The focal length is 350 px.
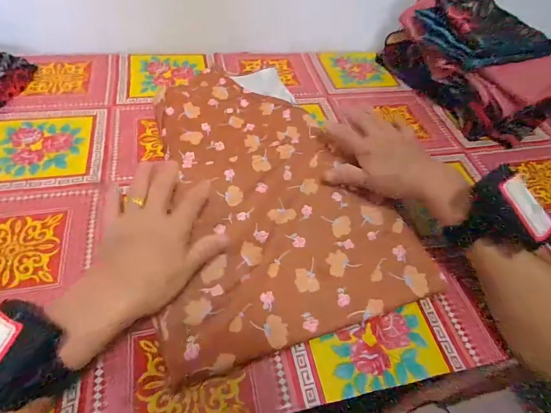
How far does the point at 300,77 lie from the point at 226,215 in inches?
12.55

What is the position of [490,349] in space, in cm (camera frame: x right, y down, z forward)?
(19.7, 13.2, 32.5)

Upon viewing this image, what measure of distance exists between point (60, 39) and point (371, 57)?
61.9cm

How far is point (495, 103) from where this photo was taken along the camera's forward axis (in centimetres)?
49.2

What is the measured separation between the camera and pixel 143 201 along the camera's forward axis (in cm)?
32.5

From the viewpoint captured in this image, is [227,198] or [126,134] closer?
[227,198]

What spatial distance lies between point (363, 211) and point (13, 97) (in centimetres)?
49.1

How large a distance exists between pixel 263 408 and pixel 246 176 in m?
0.243

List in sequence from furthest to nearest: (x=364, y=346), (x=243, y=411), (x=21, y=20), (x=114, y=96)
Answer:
1. (x=21, y=20)
2. (x=114, y=96)
3. (x=364, y=346)
4. (x=243, y=411)

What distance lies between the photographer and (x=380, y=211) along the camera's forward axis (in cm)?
41.0

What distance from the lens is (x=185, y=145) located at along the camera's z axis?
1.475ft

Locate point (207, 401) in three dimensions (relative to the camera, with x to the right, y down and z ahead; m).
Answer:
(-0.055, 0.158, 0.286)

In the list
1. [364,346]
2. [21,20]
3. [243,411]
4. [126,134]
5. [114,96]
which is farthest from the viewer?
[21,20]

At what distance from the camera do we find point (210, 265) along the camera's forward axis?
0.348m

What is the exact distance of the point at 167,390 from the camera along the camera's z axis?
28.6 centimetres

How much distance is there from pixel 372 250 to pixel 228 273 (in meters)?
0.154

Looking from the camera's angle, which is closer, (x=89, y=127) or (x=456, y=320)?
(x=456, y=320)

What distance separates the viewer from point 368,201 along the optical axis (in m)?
0.417

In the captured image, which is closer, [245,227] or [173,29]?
[245,227]

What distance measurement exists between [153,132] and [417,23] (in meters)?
0.448

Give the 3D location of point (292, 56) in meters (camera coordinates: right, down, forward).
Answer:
(0.030, -0.260, 0.615)

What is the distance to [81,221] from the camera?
0.375m

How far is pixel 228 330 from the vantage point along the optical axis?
314 mm
